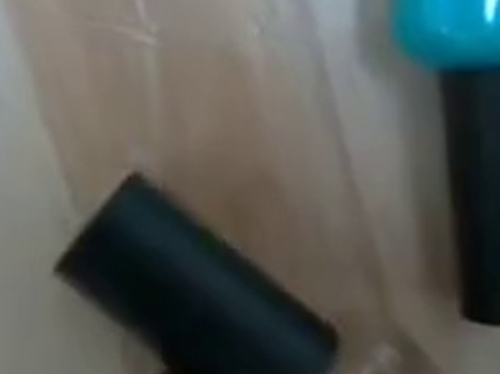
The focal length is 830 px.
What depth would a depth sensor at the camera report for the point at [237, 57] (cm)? 10.2 cm
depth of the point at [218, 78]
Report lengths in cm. 10.2 cm
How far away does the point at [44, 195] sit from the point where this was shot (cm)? 10.1 cm
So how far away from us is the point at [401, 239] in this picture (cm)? 10.5 cm
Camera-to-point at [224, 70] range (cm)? 10.1 cm
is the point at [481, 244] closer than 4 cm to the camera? No
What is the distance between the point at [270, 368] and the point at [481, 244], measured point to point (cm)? 2.8 cm
